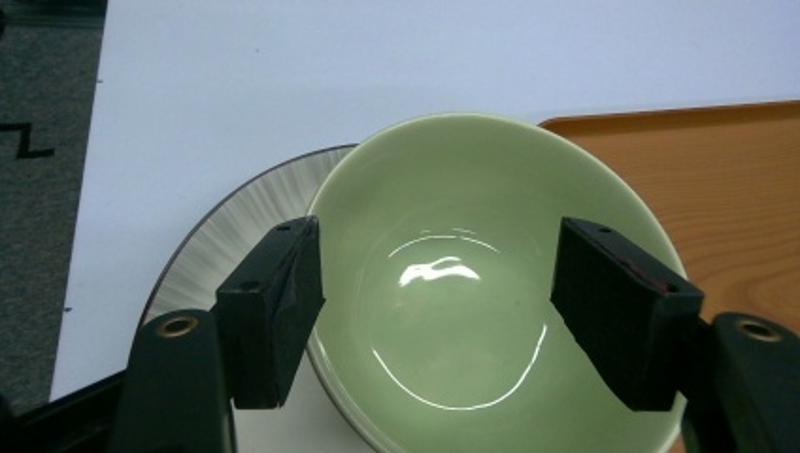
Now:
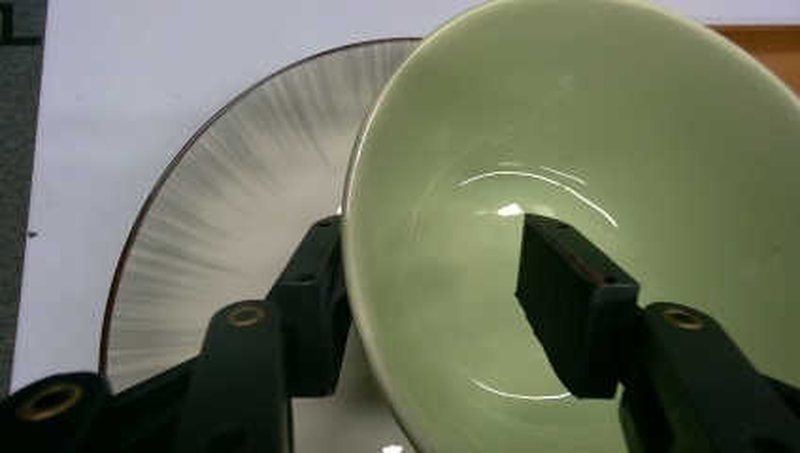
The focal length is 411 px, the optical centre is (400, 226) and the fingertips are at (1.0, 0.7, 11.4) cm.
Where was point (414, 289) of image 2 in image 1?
[364, 332]
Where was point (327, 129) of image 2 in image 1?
[297, 214]
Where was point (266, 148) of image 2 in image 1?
[250, 230]
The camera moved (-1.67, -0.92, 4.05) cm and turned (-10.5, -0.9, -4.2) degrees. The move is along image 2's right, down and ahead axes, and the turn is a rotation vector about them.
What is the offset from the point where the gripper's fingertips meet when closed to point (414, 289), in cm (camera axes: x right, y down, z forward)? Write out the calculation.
Match in image 1: (364, 332)
Lens distortion: small
Without the rotation = (364, 332) rotated by (10.5, 0.9, 4.2) degrees = (367, 252)
Parallax in x = 367 - 414 = -47 px
Pixels from centre = 367 - 400 = -33 px
Depth = (focal length * move right - pixels from centre * move ahead) / parallax = (411 * (-1.67) - (-33) * 4.05) / (-47) = (-686.37 - (-133.65)) / (-47) = -552.72 / (-47) = 11.8 cm
Right of the camera = (x - centre x) * depth / focal length = (414 - 400) * 11.8 / 411 = 0.4 cm
Down from the camera = (y - centre y) * depth / focal length = (289 - 226) * 11.8 / 411 = 1.8 cm
From the fingertips = (right, down, depth) - fingertips = (0.4, 1.8, 11.8) - (1.0, 0.7, 11.4) = (-0.6, 1.1, 0.4) cm
Between the fingers? maybe
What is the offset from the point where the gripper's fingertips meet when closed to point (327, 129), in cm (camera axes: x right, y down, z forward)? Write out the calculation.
Match in image 1: (297, 214)
Lens distortion: small
Without the rotation = (297, 214) rotated by (10.5, 0.9, 4.2) degrees = (305, 130)
Parallax in x = 305 - 327 = -22 px
Pixels from centre = 305 - 400 = -95 px
Depth = (focal length * move right - pixels from centre * move ahead) / parallax = (411 * (-1.67) - (-95) * 4.05) / (-22) = (-686.37 - (-384.75)) / (-22) = -301.62 / (-22) = 13.7 cm
Right of the camera = (x - centre x) * depth / focal length = (327 - 400) * 13.7 / 411 = -2.4 cm
Down from the camera = (y - centre y) * depth / focal length = (129 - 226) * 13.7 / 411 = -3.2 cm
From the fingertips = (right, down, depth) - fingertips = (-2.4, -3.2, 13.7) - (1.0, 0.7, 11.4) = (-3.4, -3.9, 2.3) cm
Between the fingers? no
